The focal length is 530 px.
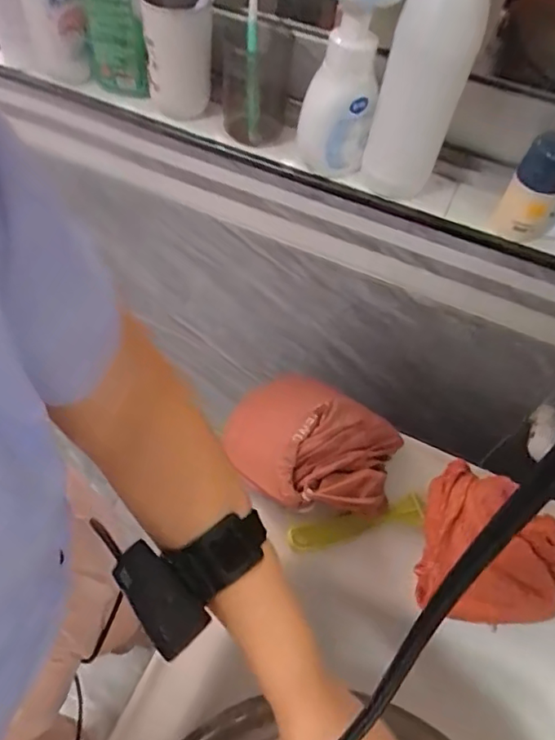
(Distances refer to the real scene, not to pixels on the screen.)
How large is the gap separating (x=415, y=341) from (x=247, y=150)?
34.6 centimetres

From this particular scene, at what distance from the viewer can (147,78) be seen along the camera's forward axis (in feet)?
2.100

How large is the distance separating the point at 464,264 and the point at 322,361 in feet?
1.029

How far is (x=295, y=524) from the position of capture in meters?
0.537

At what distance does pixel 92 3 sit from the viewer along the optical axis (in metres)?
0.588

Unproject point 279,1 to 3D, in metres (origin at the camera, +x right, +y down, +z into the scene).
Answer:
(0.001, -0.451, 0.673)

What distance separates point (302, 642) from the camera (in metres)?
0.340

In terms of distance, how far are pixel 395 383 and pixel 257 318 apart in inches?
9.57

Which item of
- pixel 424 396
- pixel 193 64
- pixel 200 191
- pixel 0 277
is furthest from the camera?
pixel 424 396

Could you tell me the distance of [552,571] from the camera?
0.473 m

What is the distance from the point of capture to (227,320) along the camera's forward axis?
2.952 ft

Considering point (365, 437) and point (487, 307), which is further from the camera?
point (487, 307)

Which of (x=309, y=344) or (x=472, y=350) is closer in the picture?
(x=472, y=350)

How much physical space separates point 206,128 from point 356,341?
369 millimetres

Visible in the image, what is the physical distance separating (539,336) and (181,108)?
50.7cm

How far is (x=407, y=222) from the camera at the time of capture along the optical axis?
2.047 feet

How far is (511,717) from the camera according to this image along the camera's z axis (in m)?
0.539

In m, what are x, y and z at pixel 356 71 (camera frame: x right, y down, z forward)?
(0.076, -0.289, 0.534)

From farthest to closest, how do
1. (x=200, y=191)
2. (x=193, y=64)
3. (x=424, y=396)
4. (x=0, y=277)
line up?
(x=424, y=396) > (x=200, y=191) > (x=193, y=64) > (x=0, y=277)

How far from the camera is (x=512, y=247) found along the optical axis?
59.3 centimetres

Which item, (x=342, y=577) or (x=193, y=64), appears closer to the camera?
(x=342, y=577)

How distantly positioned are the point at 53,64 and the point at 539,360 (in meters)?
0.707

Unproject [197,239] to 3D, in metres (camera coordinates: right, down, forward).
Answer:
(-0.116, -0.188, 0.773)
